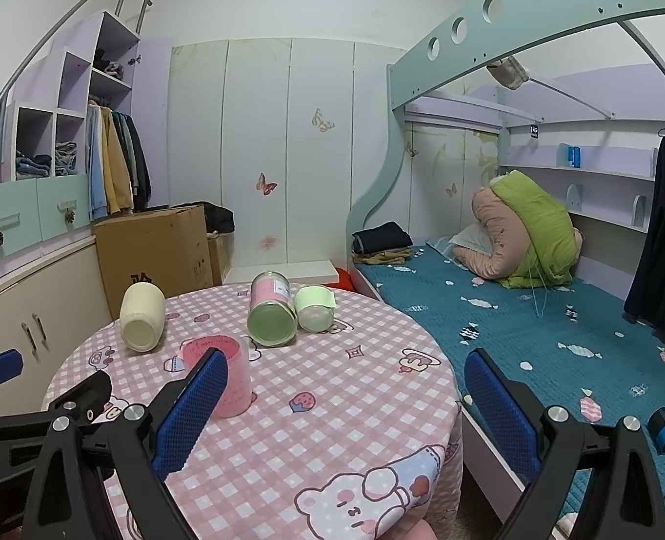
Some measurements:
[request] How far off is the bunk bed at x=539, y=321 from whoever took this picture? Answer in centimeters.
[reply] Somewhere near 94.1 centimeters.
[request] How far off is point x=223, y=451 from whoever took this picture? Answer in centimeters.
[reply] Somewhere near 22.2 centimeters.
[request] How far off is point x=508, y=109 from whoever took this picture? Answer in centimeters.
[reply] Somewhere near 139.8 centimeters.
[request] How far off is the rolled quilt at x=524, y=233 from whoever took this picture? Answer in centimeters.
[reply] Somewhere near 122.8 centimeters.
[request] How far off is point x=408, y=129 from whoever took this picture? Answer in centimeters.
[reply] Somewhere near 172.9 centimeters.
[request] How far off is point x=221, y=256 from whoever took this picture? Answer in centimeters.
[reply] Somewhere near 156.7 centimeters.
